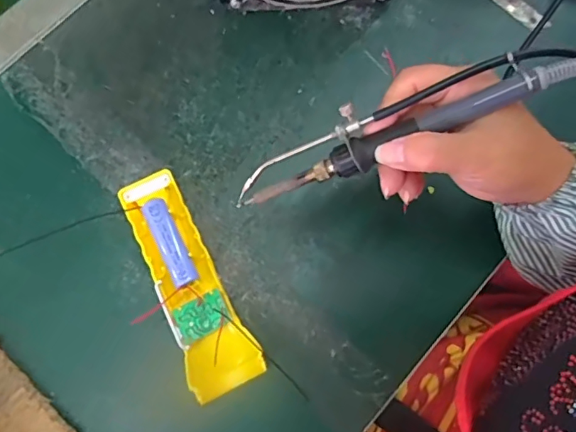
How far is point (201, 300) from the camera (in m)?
0.34
